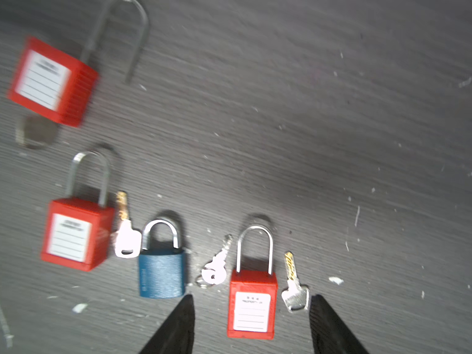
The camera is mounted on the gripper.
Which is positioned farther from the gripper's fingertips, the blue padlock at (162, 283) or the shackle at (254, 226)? the blue padlock
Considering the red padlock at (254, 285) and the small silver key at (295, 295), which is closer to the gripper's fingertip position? the red padlock
